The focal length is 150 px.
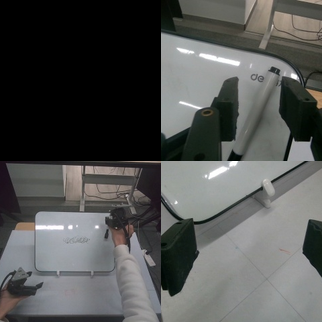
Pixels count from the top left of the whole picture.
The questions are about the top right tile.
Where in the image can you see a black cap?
[235,157]

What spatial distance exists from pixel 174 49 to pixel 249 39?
4.873ft

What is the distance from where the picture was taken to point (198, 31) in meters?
1.579

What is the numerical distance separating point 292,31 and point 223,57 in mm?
1799

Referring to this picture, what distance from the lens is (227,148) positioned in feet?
0.414

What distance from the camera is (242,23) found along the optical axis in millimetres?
1652

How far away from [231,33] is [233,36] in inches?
2.56

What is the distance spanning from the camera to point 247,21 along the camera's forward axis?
5.623 ft

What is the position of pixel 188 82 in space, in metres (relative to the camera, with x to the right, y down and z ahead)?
(-0.048, 0.002, 0.133)

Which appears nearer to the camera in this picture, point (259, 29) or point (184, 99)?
point (184, 99)

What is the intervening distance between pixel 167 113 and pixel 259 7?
2.151 metres

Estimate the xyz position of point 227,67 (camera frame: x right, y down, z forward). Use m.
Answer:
(-0.012, -0.011, 0.127)

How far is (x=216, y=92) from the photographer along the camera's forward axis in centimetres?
12.9

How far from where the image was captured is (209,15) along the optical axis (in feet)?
5.467

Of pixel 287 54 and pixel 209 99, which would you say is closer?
pixel 209 99

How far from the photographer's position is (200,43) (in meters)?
0.131

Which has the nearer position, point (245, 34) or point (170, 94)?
point (170, 94)

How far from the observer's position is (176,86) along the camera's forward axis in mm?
135
